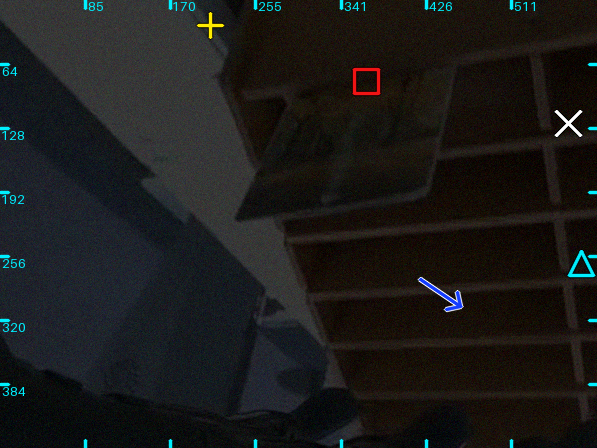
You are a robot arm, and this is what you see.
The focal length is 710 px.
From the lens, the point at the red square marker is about 0.22 meters away.
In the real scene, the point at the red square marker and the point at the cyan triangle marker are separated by 0.09 meters, point to point.
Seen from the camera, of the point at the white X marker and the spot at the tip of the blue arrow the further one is the spot at the tip of the blue arrow.
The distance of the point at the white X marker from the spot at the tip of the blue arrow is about 0.09 meters.
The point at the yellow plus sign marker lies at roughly 0.27 meters from the camera.
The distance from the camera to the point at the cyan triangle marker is 0.23 meters.
